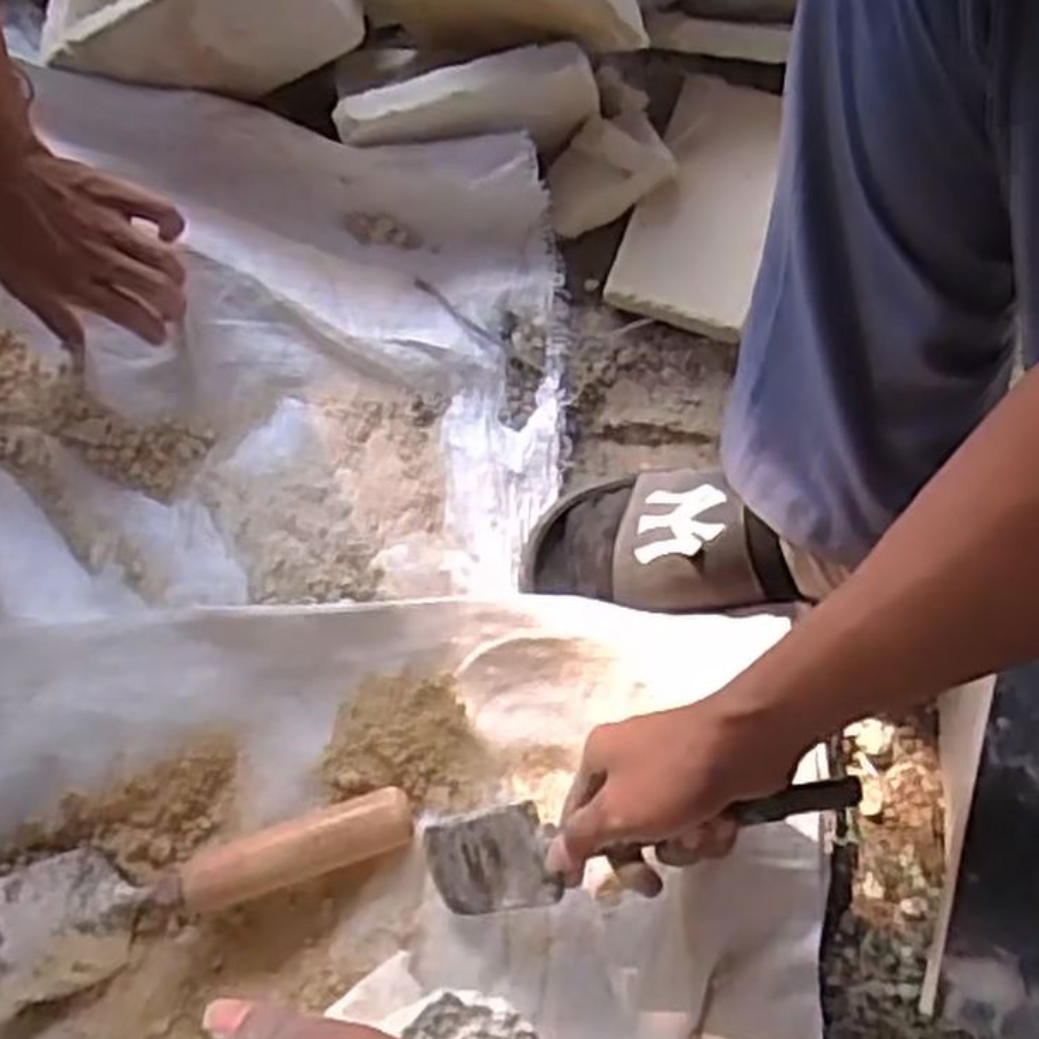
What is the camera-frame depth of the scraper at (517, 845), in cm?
56.5
